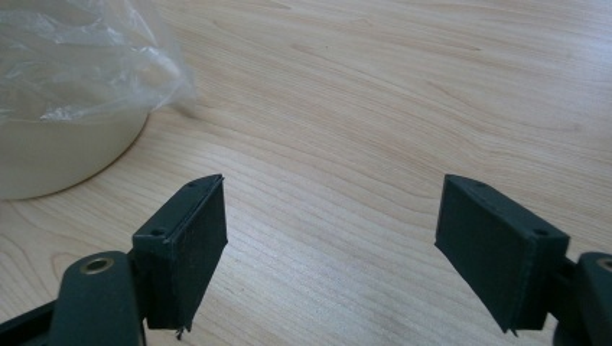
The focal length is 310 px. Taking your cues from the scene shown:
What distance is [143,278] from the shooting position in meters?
0.06

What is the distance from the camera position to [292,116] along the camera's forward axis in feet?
0.71

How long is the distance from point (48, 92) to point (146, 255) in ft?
0.43

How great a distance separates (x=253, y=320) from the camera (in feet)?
0.47

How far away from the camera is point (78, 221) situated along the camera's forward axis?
180mm

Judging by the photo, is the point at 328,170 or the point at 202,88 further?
the point at 202,88

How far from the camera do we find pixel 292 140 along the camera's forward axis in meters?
0.20

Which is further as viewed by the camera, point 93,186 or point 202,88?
point 202,88

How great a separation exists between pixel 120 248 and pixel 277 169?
0.10 metres

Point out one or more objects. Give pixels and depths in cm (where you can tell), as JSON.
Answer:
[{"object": "bin", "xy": [58, 152], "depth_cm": 17.0}, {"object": "clear plastic liner", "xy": [80, 58]}]

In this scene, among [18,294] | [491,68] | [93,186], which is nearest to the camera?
[18,294]

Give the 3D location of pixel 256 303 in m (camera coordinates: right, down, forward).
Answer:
(-0.023, 0.062, 0.148)

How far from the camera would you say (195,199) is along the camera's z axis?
8.0cm

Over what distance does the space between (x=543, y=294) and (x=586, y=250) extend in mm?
125

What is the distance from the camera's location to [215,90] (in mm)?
239

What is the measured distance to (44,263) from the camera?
0.545ft

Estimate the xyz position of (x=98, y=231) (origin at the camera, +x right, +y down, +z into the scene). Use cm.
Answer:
(-11.6, 3.3, 17.5)

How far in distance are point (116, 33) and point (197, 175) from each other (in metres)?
0.09
